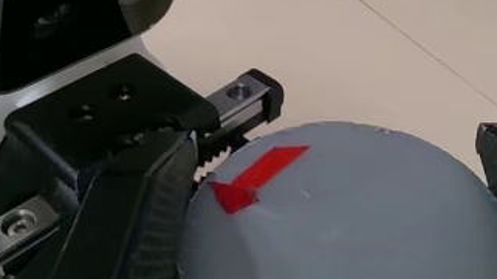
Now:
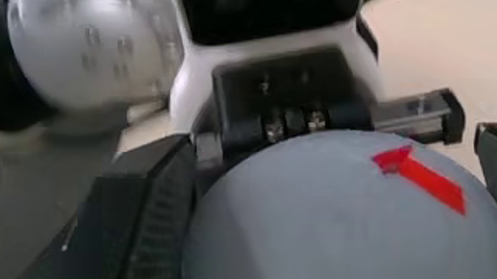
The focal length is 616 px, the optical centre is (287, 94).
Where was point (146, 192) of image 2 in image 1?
on the gripper
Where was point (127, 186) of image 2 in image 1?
on the gripper
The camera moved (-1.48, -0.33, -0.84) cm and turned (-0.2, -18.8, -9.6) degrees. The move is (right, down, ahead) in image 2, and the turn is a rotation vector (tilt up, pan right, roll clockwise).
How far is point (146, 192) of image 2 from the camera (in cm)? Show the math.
Same point in image 1: it moves with the camera, so can't triangulate
Depth by eye ≈ 7.6 cm
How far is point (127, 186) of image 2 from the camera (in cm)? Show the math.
Same point in image 1: it moves with the camera, so can't triangulate
Depth by eye ≈ 7.6 cm
